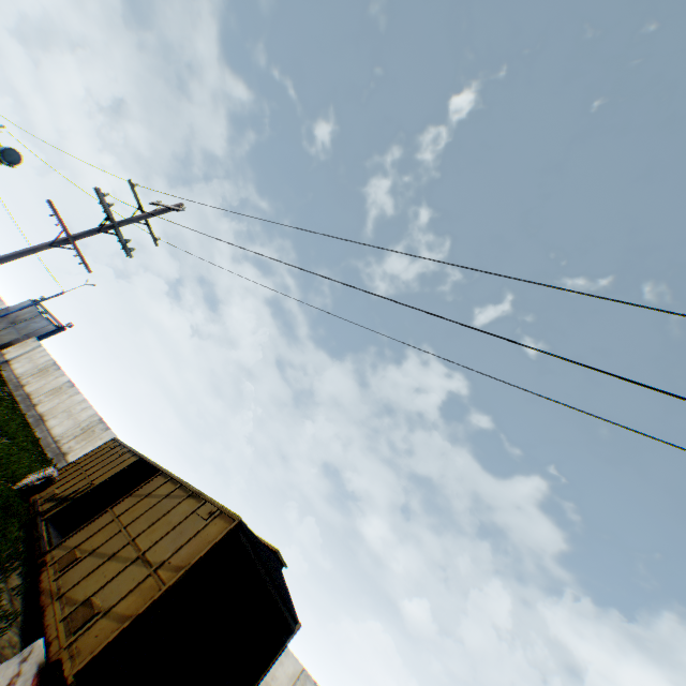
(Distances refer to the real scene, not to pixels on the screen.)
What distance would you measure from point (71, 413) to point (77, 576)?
2335 cm

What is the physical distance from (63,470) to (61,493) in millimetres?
3207

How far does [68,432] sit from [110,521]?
20.2 meters

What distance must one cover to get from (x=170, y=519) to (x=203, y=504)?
2.71 ft

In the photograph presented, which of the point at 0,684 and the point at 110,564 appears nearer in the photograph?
the point at 0,684

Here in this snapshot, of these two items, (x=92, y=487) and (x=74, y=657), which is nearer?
(x=74, y=657)

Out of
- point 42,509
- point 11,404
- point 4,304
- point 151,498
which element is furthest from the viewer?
point 4,304

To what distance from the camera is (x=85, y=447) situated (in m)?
23.1

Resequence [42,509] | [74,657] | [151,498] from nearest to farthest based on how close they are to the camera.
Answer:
1. [74,657]
2. [151,498]
3. [42,509]

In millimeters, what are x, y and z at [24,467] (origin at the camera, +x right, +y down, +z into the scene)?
(-13727, 5376, 14766)

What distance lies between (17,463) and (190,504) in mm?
12030

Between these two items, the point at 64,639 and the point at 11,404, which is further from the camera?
the point at 11,404

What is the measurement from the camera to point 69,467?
14922mm

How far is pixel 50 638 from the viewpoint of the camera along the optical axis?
6.12 meters

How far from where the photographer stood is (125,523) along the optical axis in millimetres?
8844

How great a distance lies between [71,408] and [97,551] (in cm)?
2333

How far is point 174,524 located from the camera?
7.91m

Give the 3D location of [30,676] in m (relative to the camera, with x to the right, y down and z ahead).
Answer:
(-5.19, 5.54, 5.70)

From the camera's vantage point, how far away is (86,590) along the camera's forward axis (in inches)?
276

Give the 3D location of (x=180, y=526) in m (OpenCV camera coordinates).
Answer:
(-3.71, 4.20, 7.83)

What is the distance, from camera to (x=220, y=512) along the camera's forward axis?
772cm

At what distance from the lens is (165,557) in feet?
22.8

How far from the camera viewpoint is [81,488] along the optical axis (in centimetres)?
1213
